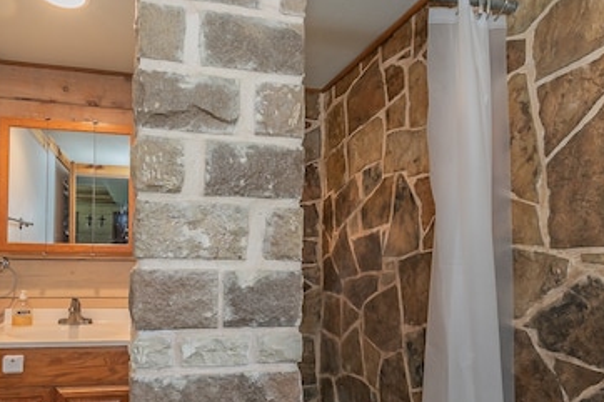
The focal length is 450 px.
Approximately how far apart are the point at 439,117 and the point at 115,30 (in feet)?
4.80

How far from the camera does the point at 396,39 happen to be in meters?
1.93

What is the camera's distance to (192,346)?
2.15 ft

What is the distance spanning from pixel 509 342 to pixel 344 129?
137cm

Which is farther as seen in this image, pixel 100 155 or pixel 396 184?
pixel 100 155

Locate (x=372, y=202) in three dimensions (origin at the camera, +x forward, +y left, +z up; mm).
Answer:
(2012, -294, -18)

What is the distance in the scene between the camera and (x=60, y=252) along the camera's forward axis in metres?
2.24

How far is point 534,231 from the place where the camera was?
4.04 feet

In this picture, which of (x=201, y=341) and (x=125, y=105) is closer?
(x=201, y=341)

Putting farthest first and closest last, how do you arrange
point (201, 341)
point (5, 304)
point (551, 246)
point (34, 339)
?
point (5, 304) → point (34, 339) → point (551, 246) → point (201, 341)

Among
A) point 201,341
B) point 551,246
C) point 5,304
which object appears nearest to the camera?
point 201,341

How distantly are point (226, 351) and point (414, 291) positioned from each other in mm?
1113

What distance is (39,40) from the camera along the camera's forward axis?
2040mm

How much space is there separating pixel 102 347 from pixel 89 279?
1.94 feet

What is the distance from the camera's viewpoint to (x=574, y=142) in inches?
45.6

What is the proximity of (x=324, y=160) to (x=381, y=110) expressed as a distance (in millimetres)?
627

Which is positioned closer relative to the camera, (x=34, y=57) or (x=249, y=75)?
(x=249, y=75)

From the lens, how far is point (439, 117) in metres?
1.30

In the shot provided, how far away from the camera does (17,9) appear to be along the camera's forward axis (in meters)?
1.76

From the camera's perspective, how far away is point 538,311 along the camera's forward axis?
1.20 m

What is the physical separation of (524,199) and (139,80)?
3.41ft

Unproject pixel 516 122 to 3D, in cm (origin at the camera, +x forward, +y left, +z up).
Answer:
(133, -57, 20)

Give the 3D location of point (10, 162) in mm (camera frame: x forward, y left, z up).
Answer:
(2210, 1528, 200)
